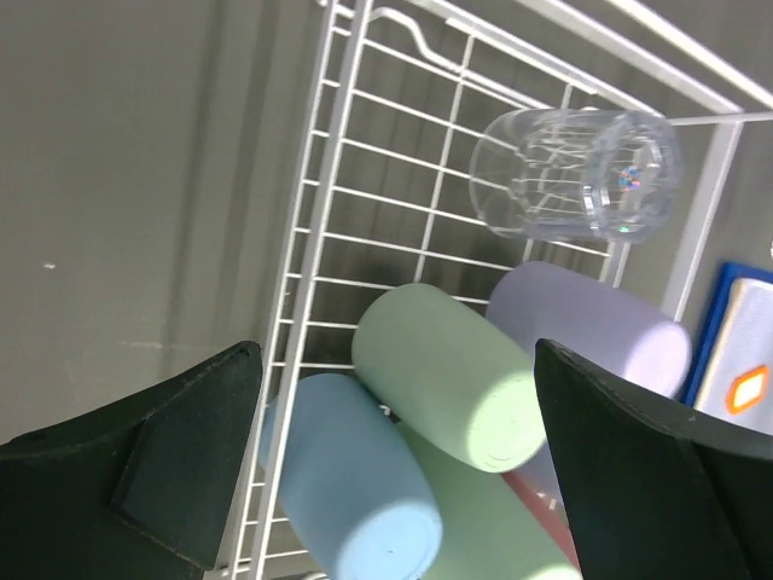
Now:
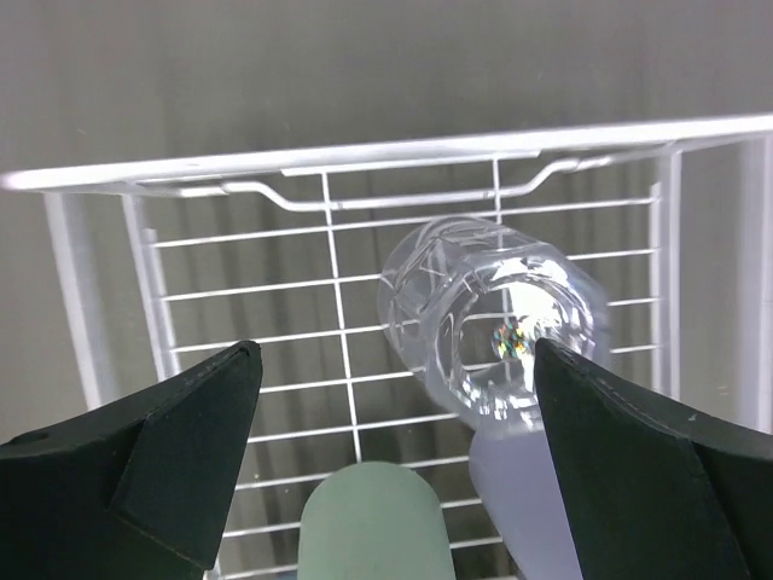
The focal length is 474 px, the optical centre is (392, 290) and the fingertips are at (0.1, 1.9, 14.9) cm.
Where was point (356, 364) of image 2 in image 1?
[443, 199]
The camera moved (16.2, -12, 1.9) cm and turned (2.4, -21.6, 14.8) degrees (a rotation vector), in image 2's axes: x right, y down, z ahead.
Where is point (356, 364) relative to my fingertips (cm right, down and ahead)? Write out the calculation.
Same point in image 1: (443, 199)
Lens distortion: small
With the camera's turn undone = (443, 199) rotated by (-2.4, 21.6, -14.8) degrees = (611, 175)
Parallax in x = 611 - 356 = 255 px
Pixels from centre = 611 - 392 = 219 px
Depth = (focal length * move right - pixels from centre * move ahead) / parallax = (474 * 16.2 - 219 * 1.9) / 255 = (7678.8 - 416.1) / 255 = 7262.7 / 255 = 28.5 cm
Right of the camera = (x - centre x) * depth / focal length = (356 - 392) * 28.5 / 474 = -2.2 cm
Down from the camera = (y - centre y) * depth / focal length = (364 - 290) * 28.5 / 474 = 4.4 cm
From the fingertips = (right, down, depth) - fingertips = (-2.2, 4.4, 28.5) - (0.1, 1.9, 14.9) = (-2.3, 2.5, 13.6) cm
Between the fingers? no
